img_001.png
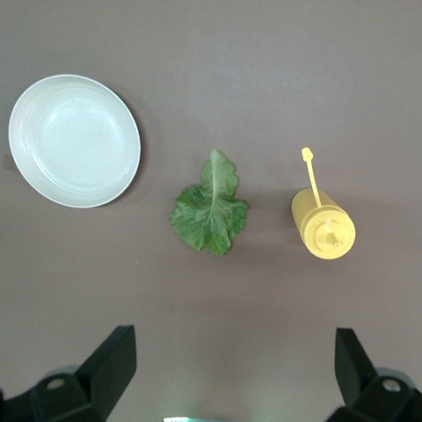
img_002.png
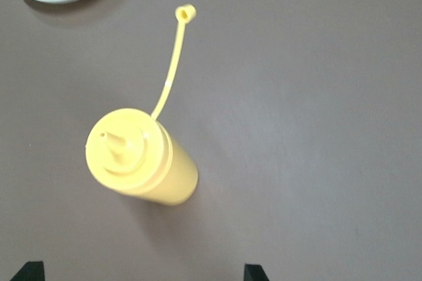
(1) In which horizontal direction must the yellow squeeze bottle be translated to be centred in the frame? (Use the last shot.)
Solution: right
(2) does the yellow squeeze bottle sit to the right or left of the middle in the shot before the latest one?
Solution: right
